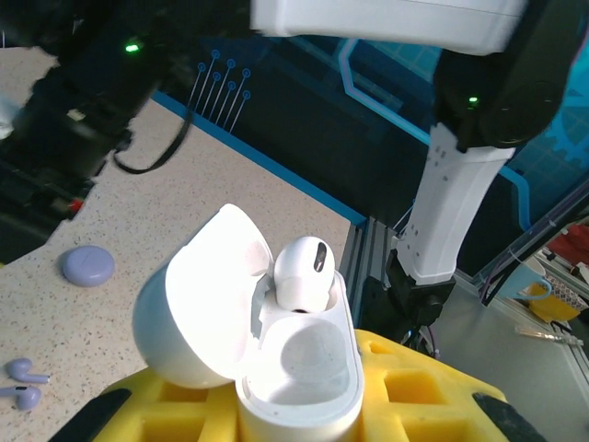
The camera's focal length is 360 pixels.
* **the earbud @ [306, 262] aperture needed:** 0.015 m
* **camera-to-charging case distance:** 0.062 m
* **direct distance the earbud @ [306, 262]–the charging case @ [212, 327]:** 0.032 m
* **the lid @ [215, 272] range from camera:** 0.073 m
